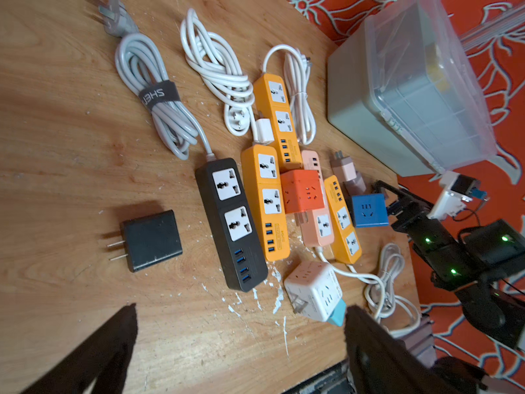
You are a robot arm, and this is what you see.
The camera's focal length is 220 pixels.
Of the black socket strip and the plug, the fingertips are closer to the plug.
